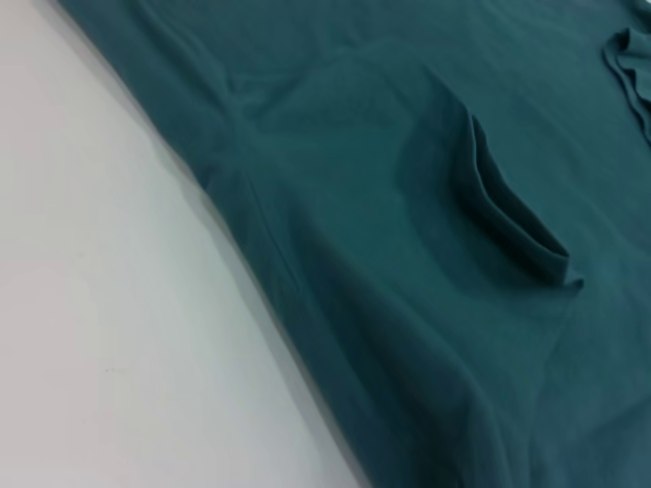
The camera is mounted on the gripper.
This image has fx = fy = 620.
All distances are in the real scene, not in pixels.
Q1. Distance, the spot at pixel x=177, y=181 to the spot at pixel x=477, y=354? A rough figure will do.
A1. Approximately 136 millimeters.

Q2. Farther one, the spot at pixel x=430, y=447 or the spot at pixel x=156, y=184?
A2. Probably the spot at pixel x=156, y=184.

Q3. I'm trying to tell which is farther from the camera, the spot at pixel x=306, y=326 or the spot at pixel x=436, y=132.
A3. The farther one is the spot at pixel x=436, y=132.

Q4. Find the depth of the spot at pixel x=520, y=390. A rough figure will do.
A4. Maybe 230 millimeters.

